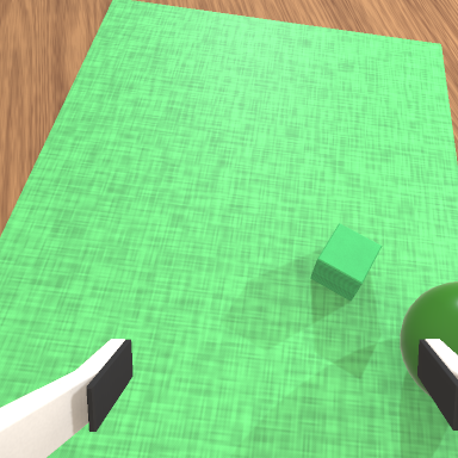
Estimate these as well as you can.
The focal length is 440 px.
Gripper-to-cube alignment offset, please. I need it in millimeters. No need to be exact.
right 41, up 7
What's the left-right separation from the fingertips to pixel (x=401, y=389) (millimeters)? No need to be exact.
right 72
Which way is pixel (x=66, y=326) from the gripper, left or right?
left
